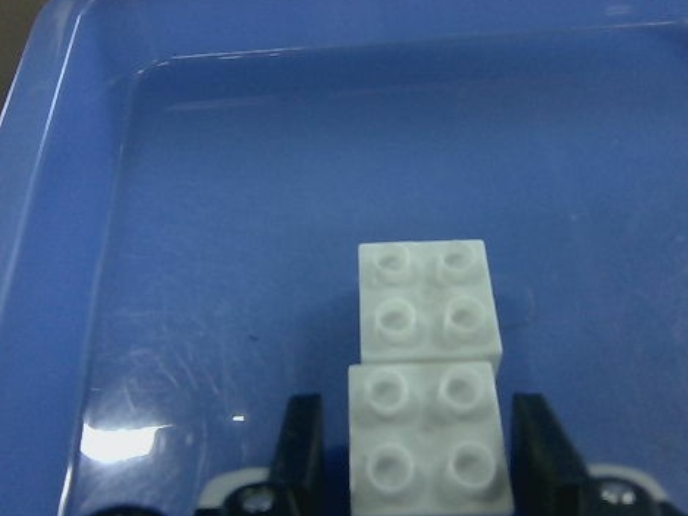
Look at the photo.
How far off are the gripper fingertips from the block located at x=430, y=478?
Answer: 1.0 inches
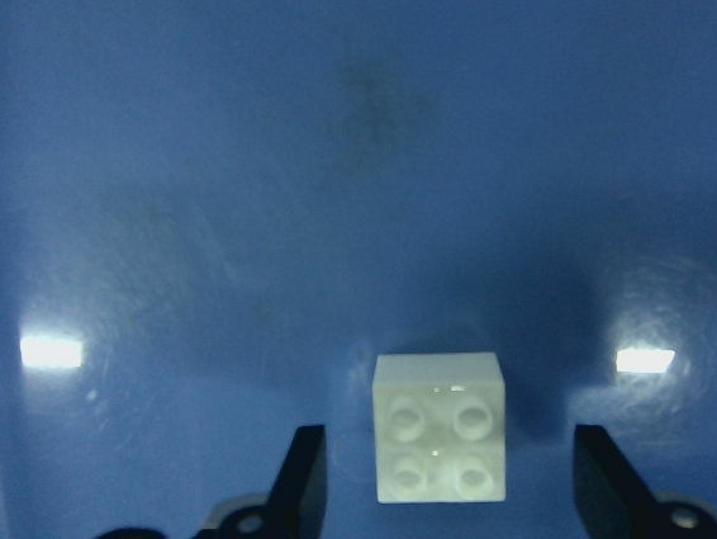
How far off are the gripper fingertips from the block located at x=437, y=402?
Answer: 0.8 inches
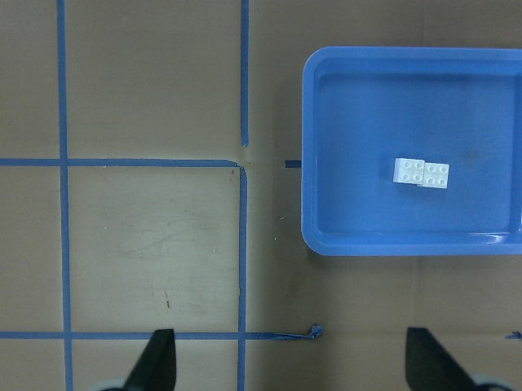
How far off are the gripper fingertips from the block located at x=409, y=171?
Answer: 15.3 inches
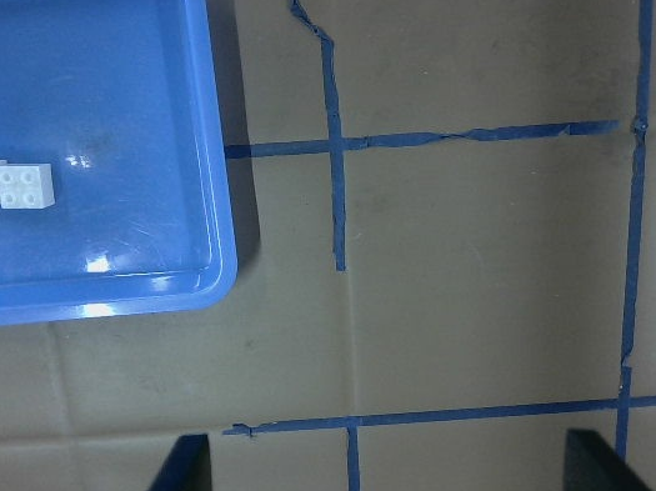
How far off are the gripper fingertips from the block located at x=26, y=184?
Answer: 15.0 inches
